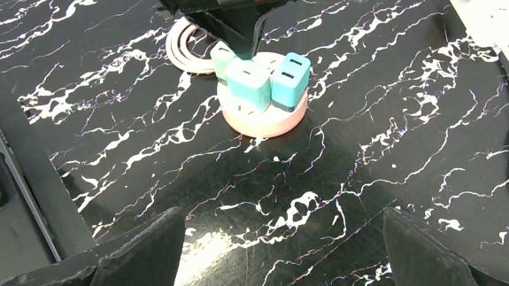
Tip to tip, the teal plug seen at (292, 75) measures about 5.5 cm.
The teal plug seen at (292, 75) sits 33.3 cm from the camera.
